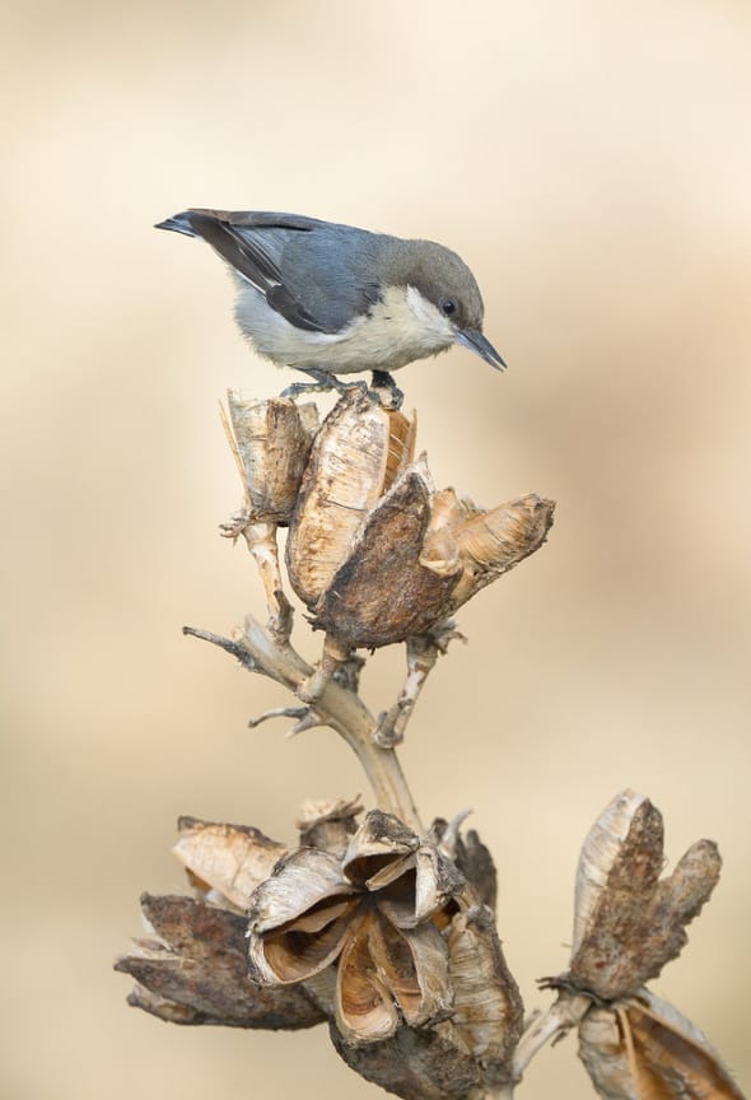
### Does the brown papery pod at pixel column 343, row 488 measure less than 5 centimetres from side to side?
yes

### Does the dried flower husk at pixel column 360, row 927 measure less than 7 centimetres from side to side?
yes

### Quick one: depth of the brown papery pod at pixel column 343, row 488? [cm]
Its depth is about 62.0 centimetres.

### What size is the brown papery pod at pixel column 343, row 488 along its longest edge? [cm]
It comes to about 5.5 centimetres.

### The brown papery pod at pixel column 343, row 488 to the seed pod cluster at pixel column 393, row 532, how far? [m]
Around 0.027 metres.

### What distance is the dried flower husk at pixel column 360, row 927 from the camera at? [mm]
Somewhere near 595 millimetres.

